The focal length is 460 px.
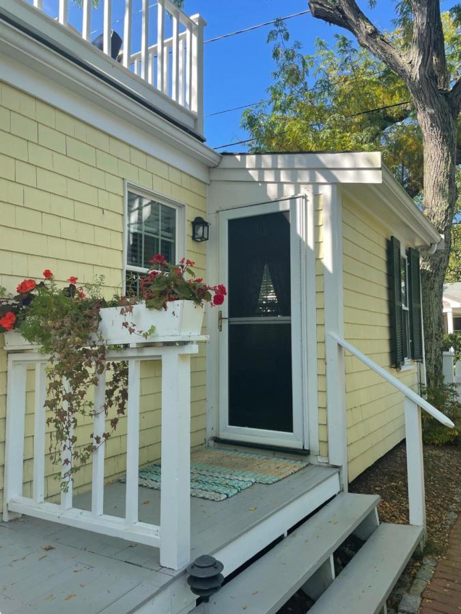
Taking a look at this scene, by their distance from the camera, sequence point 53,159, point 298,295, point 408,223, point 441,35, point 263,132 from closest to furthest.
1. point 53,159
2. point 298,295
3. point 408,223
4. point 441,35
5. point 263,132

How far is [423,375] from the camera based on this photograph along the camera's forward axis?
6.86 metres

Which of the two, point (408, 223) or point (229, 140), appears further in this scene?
point (229, 140)

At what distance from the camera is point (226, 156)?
4227 millimetres

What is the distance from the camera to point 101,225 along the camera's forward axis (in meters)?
3.22

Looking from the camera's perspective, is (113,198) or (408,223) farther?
(408,223)

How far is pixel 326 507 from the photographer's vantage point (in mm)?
3148

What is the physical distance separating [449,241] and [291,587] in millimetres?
6407

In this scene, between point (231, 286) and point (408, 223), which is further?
point (408, 223)

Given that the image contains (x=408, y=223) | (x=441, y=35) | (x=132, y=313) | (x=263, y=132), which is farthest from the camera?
(x=263, y=132)

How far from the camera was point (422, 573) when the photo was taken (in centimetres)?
287

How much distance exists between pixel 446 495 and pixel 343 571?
208cm

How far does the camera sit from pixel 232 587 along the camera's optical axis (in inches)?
84.0

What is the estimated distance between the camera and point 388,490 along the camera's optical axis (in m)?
4.04

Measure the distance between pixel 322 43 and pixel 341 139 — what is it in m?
4.75

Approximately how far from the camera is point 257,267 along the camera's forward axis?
405cm

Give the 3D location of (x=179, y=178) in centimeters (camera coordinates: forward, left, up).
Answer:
(399, 44, 111)

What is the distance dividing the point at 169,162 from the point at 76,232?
3.96ft

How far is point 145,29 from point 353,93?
32.3 ft

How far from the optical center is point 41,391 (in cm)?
241

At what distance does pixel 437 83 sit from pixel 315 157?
15.3 feet

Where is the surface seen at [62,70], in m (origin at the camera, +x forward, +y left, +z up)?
(2.81, 1.02, 1.44)

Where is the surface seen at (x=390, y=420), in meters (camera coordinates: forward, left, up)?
(5.25, -1.82, -1.30)
